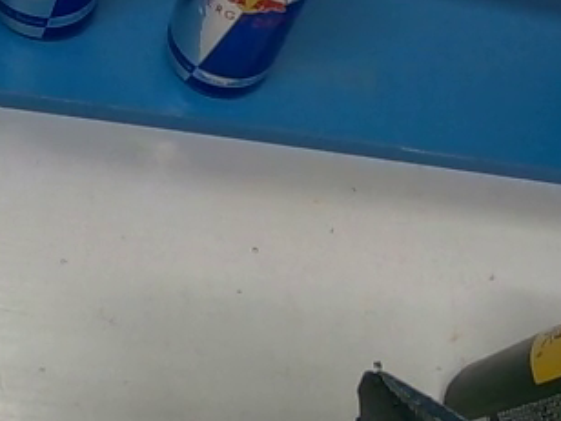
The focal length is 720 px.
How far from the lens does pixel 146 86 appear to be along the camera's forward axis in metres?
0.340

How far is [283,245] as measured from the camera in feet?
1.108

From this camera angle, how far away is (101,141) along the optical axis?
330 mm

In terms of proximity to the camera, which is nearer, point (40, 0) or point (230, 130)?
point (40, 0)

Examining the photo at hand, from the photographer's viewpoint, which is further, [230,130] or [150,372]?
[230,130]

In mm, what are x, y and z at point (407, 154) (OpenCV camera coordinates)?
(62, -27, 378)

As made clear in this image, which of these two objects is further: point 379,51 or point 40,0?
point 379,51

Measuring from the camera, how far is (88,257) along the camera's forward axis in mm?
302

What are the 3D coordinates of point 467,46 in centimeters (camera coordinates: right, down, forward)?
(10.1, -8.8, 42.2)

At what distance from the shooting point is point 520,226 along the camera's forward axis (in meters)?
0.391

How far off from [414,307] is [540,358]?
0.088m

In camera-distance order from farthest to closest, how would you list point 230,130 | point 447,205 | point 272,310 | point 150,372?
point 447,205 > point 230,130 > point 272,310 > point 150,372

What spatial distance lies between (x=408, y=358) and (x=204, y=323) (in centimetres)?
9.7

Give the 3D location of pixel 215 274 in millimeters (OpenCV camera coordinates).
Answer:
(-29, 29, 319)

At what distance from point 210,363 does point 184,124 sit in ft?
0.380

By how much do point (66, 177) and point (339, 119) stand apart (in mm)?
139

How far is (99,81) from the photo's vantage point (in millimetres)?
332

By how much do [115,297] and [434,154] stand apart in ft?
0.594

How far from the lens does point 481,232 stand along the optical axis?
38.1 centimetres

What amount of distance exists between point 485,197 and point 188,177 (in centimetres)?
15.9

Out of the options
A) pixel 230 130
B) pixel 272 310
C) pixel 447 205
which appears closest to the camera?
pixel 272 310

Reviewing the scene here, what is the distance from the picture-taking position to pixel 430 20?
422 millimetres

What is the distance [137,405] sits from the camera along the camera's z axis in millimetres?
280
